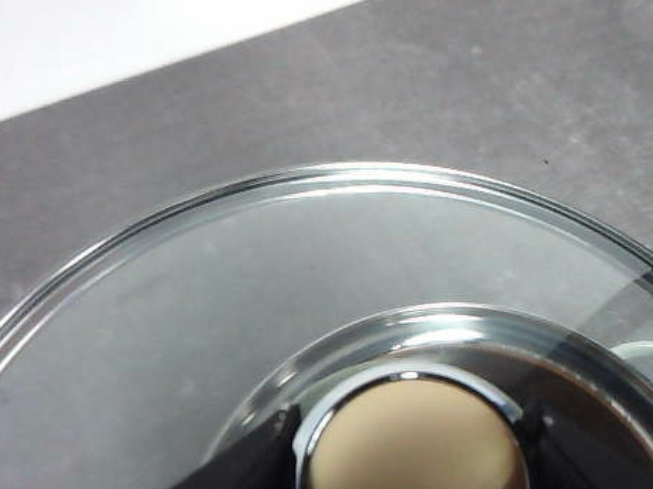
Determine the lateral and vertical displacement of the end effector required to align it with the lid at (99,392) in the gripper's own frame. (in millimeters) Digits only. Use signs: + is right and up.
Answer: (-221, -154)
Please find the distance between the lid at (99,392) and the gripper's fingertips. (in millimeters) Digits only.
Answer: 396
